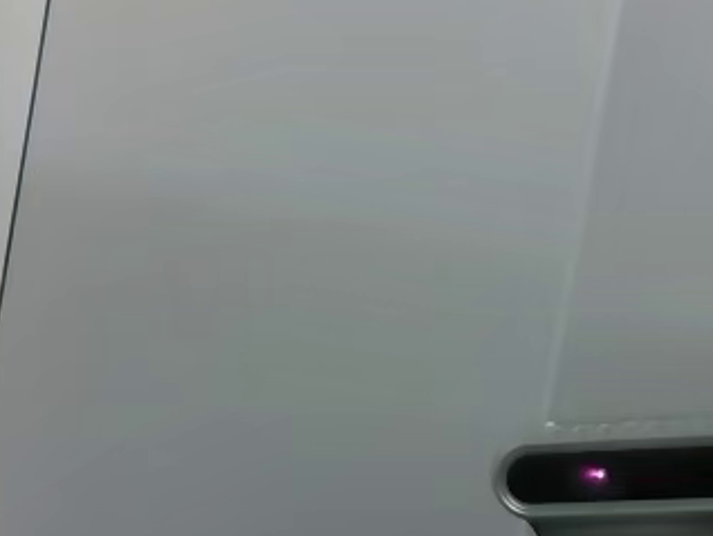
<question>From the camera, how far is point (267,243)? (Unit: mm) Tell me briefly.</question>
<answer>It's 915 mm away.</answer>
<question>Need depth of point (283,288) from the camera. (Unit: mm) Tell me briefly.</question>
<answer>The depth is 912 mm.</answer>
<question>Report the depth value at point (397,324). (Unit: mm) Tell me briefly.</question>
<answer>Maybe 906 mm.</answer>
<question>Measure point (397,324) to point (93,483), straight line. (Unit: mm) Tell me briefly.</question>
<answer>Roughly 233 mm in a straight line.</answer>
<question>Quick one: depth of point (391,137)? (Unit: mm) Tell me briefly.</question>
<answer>Close to 916 mm.</answer>
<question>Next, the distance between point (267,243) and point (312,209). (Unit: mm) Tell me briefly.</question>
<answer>Straight line: 37 mm.</answer>
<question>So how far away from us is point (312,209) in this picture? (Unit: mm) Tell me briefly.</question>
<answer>It's about 915 mm away.</answer>
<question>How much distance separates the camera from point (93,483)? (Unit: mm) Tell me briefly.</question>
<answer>Around 910 mm.</answer>
